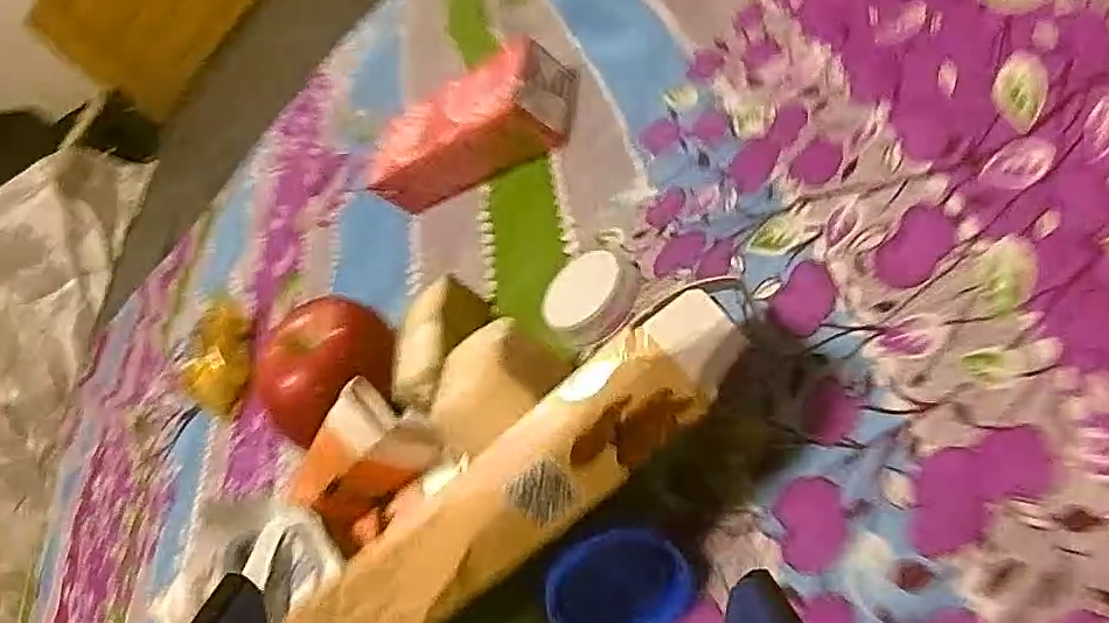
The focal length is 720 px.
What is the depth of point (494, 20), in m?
0.480
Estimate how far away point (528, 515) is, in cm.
16.8
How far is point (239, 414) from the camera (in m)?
0.496
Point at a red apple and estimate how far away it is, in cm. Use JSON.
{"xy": [318, 366], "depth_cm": 32.8}
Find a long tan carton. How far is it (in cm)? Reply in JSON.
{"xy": [510, 495], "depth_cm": 16.7}
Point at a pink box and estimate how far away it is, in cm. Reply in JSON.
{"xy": [469, 127], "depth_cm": 35.9}
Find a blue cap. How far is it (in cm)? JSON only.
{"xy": [621, 588], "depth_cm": 19.0}
